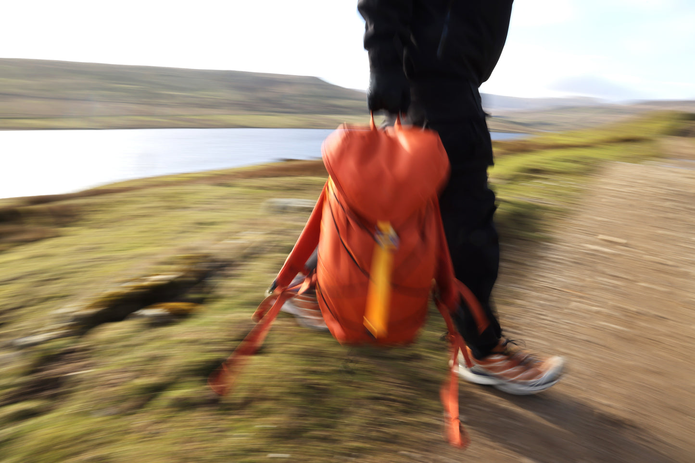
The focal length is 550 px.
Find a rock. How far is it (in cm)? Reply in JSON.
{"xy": [39, 339], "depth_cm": 165.3}
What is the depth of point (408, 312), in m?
1.224
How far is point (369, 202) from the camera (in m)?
1.167
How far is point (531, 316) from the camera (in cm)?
194.0
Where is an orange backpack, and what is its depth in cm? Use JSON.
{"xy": [374, 250], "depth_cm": 119.0}
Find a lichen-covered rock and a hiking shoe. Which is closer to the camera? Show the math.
Lichen-covered rock: pixel (173, 308), depth: about 180.9 cm
Hiking shoe: pixel (512, 370), depth: about 152.3 cm
Comparison: 152.3 < 180.9
Closer to the camera: hiking shoe
